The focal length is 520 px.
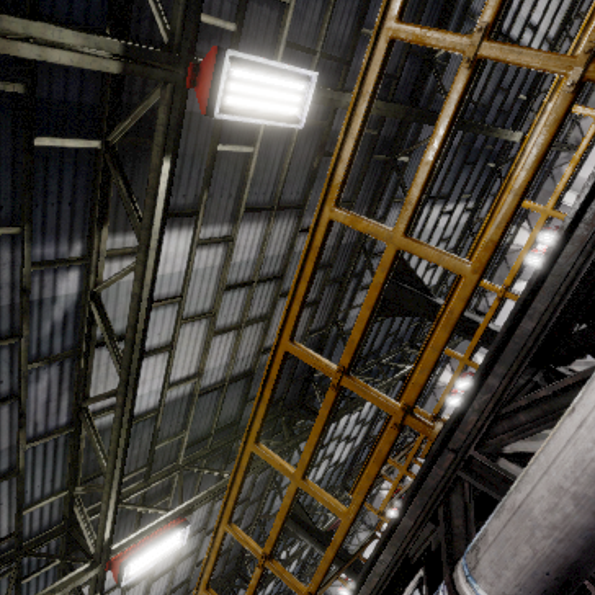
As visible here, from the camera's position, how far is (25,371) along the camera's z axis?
648cm

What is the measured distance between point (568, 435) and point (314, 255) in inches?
73.0

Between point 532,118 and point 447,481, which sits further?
point 532,118

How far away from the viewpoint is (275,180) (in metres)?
9.43

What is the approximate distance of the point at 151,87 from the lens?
656 cm

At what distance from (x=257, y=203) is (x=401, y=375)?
35.1 feet

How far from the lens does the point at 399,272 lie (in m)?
12.6

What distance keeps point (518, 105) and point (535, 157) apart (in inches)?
656

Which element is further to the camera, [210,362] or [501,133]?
[501,133]

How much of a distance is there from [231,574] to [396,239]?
56.9 ft

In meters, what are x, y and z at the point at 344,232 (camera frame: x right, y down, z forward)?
(0.93, -1.32, 12.24)

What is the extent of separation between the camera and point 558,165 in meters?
24.7

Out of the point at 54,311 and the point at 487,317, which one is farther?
the point at 487,317

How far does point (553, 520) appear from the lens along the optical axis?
2450mm

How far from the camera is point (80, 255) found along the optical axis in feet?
21.7

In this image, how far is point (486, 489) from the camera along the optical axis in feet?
10.3

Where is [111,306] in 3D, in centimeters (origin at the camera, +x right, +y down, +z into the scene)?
(-273, 15, 742)

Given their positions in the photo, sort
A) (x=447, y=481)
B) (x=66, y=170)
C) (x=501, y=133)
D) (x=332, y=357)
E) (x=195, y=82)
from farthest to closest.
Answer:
(x=332, y=357) → (x=501, y=133) → (x=66, y=170) → (x=195, y=82) → (x=447, y=481)

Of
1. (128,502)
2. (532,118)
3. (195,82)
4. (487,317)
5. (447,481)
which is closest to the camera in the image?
(447,481)

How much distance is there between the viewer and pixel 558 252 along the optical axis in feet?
9.33

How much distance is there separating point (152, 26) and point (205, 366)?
18.8ft

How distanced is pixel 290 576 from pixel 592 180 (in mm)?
3600

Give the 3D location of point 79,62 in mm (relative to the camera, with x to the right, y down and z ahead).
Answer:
(-1824, -1893, 4456)
